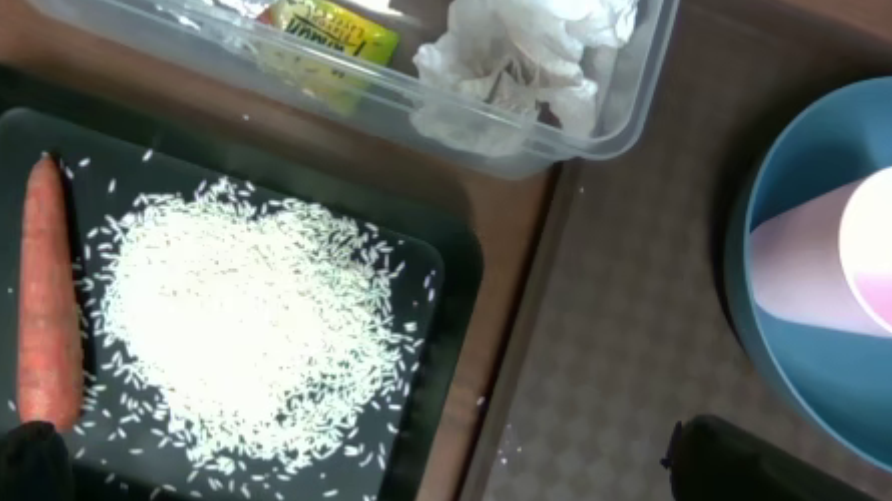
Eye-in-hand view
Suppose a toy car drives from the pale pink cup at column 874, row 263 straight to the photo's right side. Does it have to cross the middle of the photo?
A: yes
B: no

B

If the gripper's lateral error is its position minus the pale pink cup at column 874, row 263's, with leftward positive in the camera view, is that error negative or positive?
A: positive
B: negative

A

